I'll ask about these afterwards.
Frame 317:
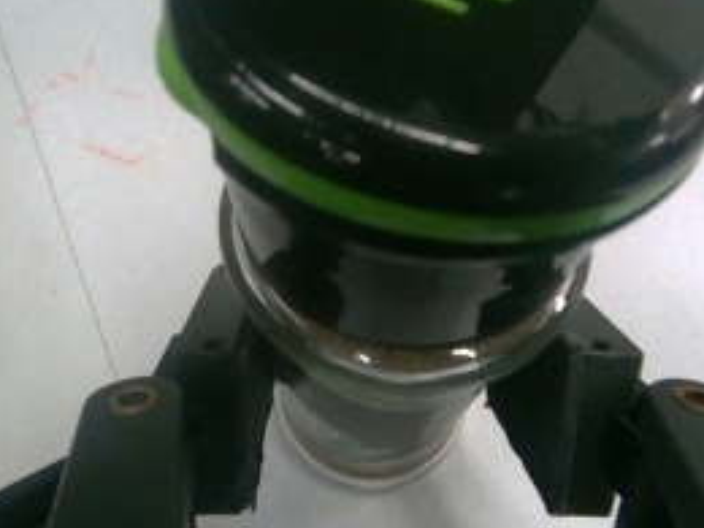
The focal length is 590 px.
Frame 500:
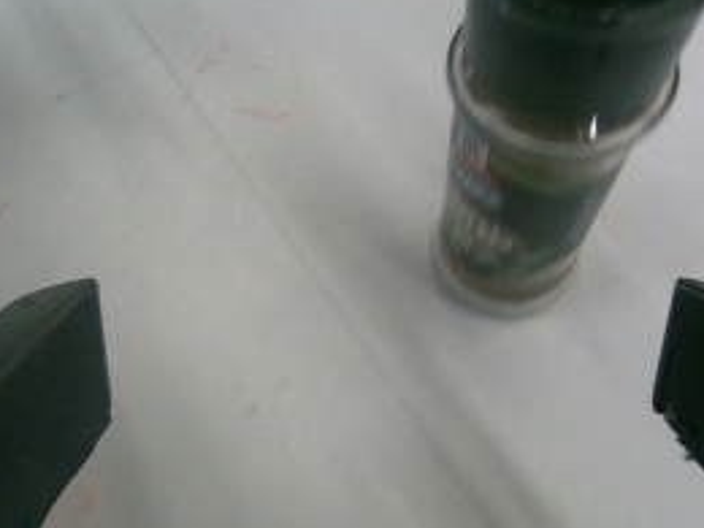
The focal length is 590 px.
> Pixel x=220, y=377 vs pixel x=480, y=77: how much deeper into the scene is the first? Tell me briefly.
About 6.2 centimetres.
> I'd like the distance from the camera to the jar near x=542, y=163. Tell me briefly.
Roughly 11.1 centimetres.
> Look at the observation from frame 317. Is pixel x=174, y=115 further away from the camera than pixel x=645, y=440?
yep
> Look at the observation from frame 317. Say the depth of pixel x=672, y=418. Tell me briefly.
About 6.4 centimetres from the camera.
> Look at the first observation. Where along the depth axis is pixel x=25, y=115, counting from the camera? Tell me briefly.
Looks like 17.4 centimetres.
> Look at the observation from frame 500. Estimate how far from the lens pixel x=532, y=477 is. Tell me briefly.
About 15.0 centimetres from the camera.
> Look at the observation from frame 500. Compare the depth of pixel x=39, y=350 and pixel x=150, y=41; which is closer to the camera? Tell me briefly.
Pixel x=39, y=350.
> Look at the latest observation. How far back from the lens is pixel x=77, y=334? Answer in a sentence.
Its depth is about 8.0 centimetres.
